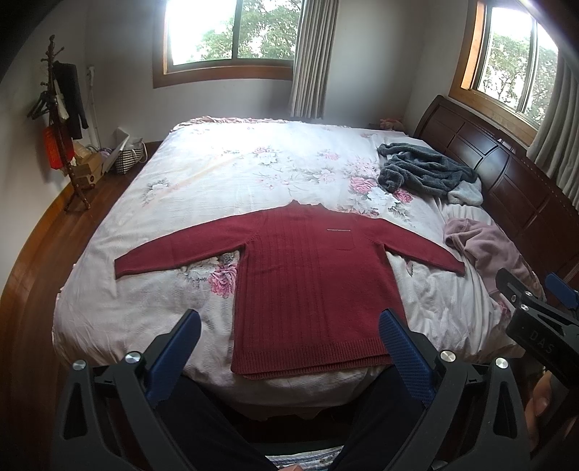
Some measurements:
Am I right that the point at (460, 138) is closer to the camera than the point at (405, 122), or not?
Yes.

What is the distance between the camera and the point at (282, 255)? Reply in plain English.
It's roughly 63 centimeters from the lens.

Is the point at (404, 94) more distant from the camera than 400 centimeters?
No.

What's the range from the camera to the point at (362, 234)? Reply in plain English.
Depth: 72 centimeters.

Of the two, the point at (344, 86) and the point at (363, 136), which is closest to the camera? Reply in plain English.
The point at (363, 136) is nearer the lens.

What distance is there between the point at (405, 122) and the point at (404, 94)? Reply in plain English.
Just about 31 centimeters.

How far does the point at (363, 136) sit from the point at (460, 138)? Reply in plain English.
72 centimeters

